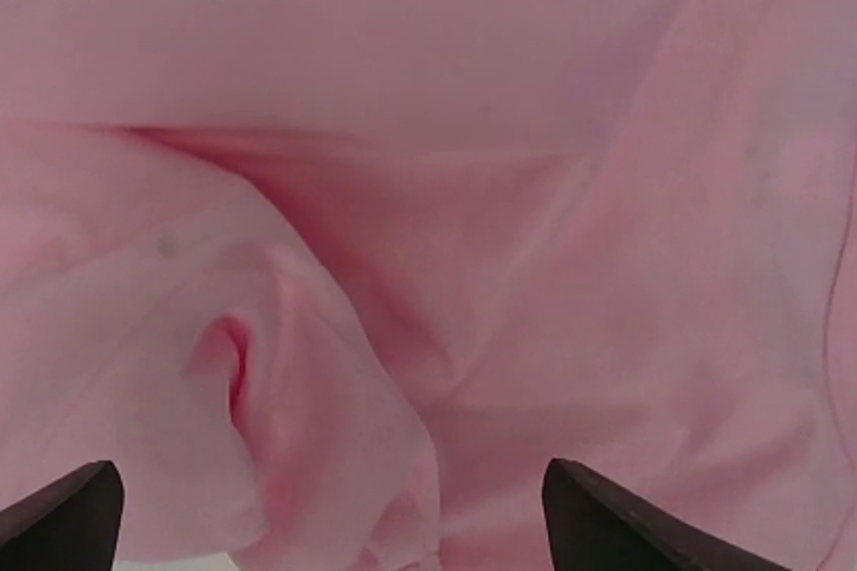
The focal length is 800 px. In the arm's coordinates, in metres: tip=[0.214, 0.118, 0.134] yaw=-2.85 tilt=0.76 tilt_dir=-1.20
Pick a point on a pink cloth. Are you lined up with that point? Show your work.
Pink cloth: at (575, 136)
Where the gripper would land if lowered vertically: (349, 429)
Offset right in the image ≈ 0.069 m
Offset up in the image ≈ 0.085 m
Image right, in the arm's axes = (cos(yaw), sin(yaw)) = (cos(-2.85), sin(-2.85)) = (-0.958, -0.287)
Image up, in the arm's axes = (-sin(yaw), cos(yaw)) = (0.287, -0.958)
Move = offset right * image right + offset up * image up = 0.069 * (-0.958, -0.287) + 0.085 * (0.287, -0.958) = (-0.042, -0.101) m
Goal = tip + move = (0.214, 0.118) + (-0.042, -0.101) = (0.172, 0.017) m
Length of the move = sqrt((-0.042)^2 + (-0.101)^2) = 0.109 m
Lined up (within 0.02 m)? 0.109 >= 0.02, so no
